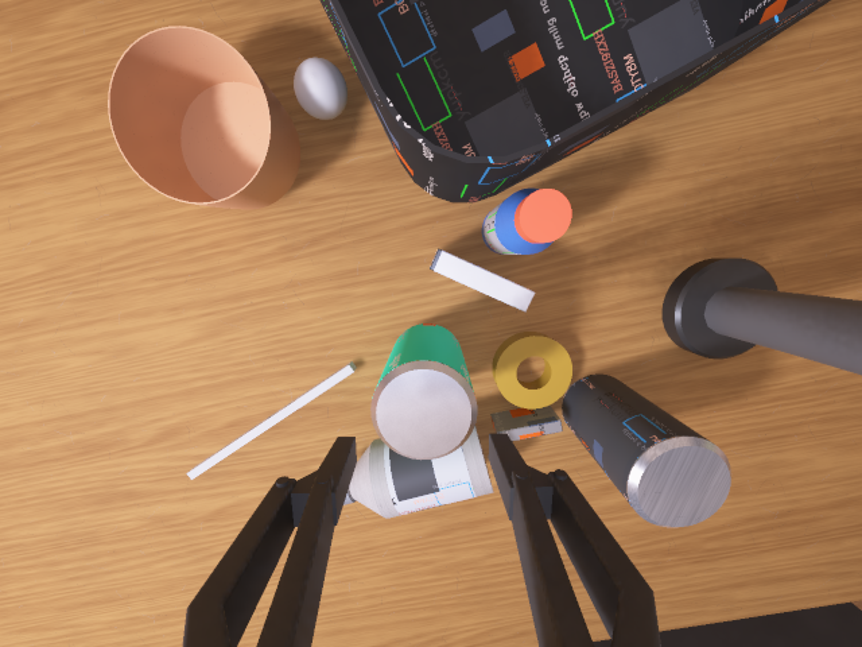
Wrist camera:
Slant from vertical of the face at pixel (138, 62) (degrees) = 2
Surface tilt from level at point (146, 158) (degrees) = 87
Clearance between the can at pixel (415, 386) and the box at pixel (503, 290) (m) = 0.046
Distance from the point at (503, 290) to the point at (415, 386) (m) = 0.100
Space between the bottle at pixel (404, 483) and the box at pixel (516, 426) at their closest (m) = 0.016
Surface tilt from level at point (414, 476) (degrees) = 24
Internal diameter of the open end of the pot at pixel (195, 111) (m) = 0.106
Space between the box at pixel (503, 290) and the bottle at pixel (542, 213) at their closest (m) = 0.019
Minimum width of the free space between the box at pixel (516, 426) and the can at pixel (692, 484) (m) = 0.011
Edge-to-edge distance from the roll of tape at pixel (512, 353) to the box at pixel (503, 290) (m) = 0.033
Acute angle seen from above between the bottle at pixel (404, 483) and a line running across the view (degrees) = 16
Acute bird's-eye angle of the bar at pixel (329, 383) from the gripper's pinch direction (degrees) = 34
